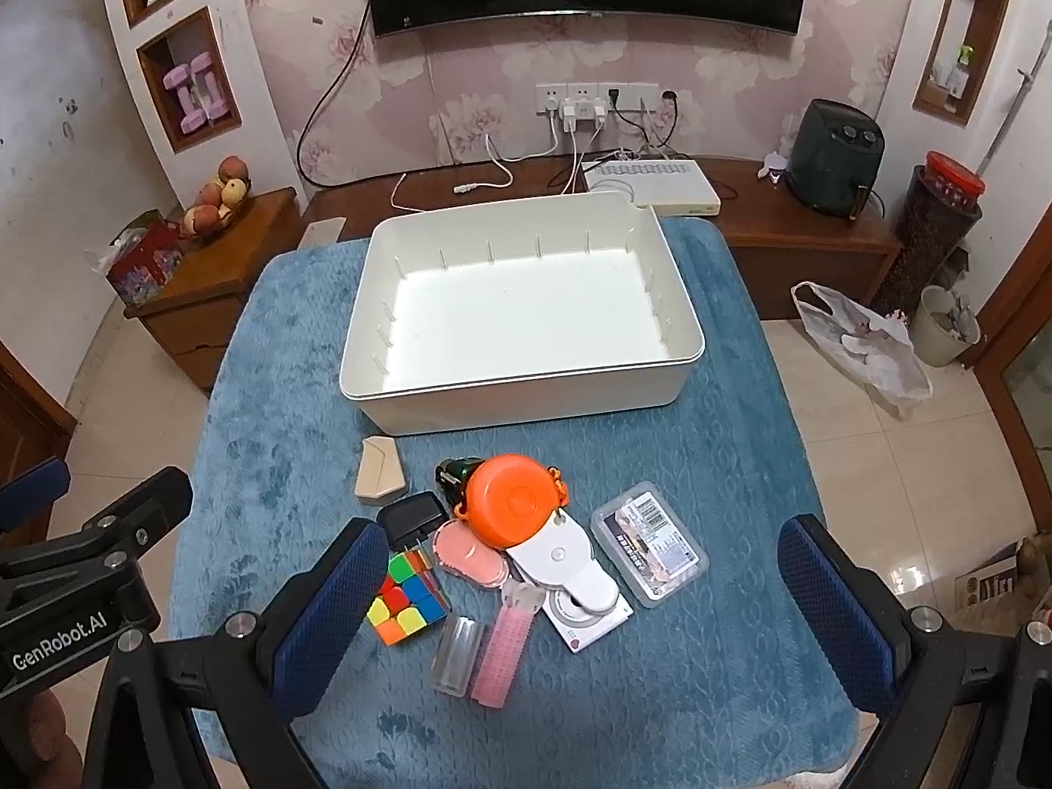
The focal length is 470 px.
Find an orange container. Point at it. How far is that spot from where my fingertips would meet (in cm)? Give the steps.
Where the fingertips would meet: pixel (589, 516), depth ≈ 12.9 cm
Orange container: pixel (511, 499), depth ≈ 33.9 cm
Ahead = object depth − fingertip depth = 33.9 − 12.9 = 21.0 cm
Right of the fingertips ≈ -5.5 cm
Down from the fingertips ≈ 4.7 cm
Total distance = √(ahead² + right² + down²) = √(21.0² + (-5.5)² + 4.7²) = 22.2 cm
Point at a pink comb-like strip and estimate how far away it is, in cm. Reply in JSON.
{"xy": [505, 650], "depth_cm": 29.6}
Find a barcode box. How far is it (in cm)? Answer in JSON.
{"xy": [649, 544], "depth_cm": 33.5}
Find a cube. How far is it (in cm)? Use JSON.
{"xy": [406, 596], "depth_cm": 28.7}
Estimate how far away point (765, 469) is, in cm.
40.4
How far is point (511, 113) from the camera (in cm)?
110.0
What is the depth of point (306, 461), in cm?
39.9
